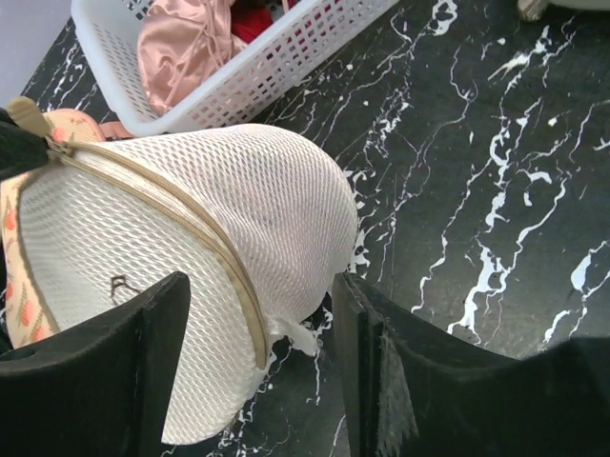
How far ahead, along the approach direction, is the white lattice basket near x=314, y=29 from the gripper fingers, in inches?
Approximately 11.2 inches.
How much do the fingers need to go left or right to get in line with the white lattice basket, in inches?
1.6 inches right.
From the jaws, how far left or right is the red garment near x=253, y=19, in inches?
0.7 inches left.
